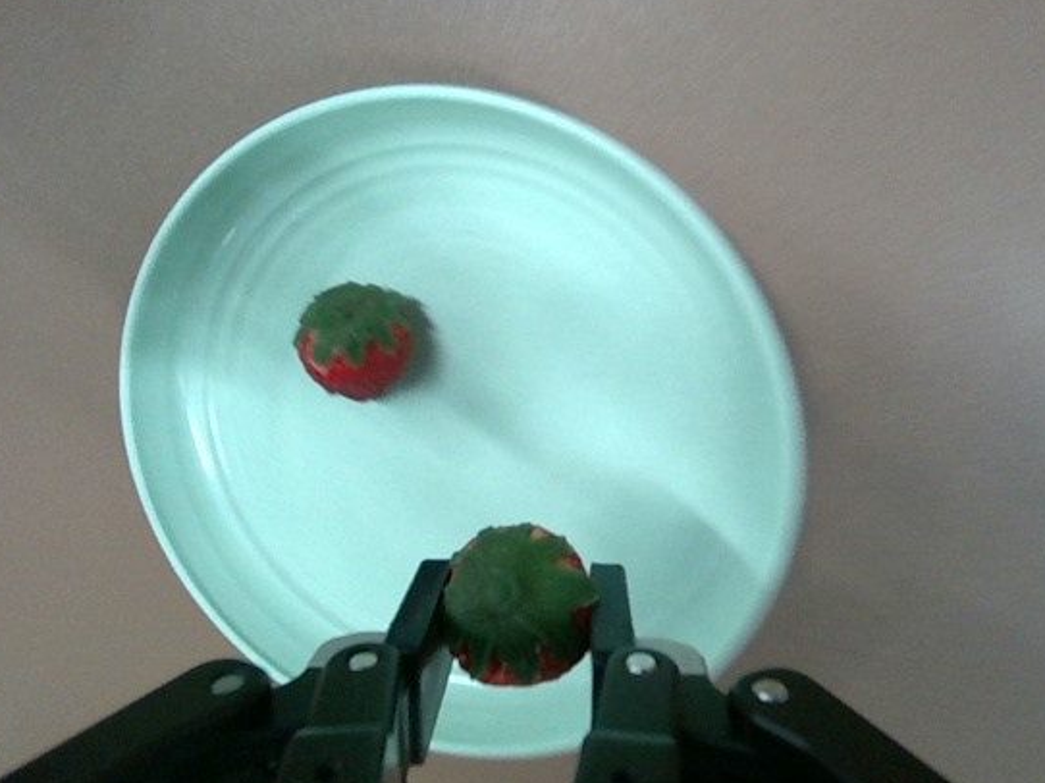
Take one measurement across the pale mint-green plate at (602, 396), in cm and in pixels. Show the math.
Real span: about 19.3 cm
Opposite edges: (120, 387), (789, 372)
Span in the image = sqrt((789 - 120)^2 + (387 - 372)^2) = 669 px
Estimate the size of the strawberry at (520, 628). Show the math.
Real span: about 3.1 cm
Opposite edges: (520, 525), (520, 685)
Span in the image = 685 - 525 = 160 px
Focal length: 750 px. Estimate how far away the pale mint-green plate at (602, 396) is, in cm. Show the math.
Depth = focal length * real span / span in the image = 750 * 19.3 / 669 = 21.6 cm
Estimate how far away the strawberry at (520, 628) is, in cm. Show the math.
Depth = focal length * real span / span in the image = 750 * 3.1 / 160 = 14.5 cm
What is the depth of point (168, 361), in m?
0.229
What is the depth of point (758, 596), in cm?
20.4
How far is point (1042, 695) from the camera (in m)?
0.224
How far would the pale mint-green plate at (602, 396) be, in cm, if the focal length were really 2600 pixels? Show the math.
Depth = focal length * real span / span in the image = 2600 * 19.3 / 669 = 75.0 cm
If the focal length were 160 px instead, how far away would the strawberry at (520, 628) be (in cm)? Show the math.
Depth = focal length * real span / span in the image = 160 * 3.1 / 160 = 3.1 cm
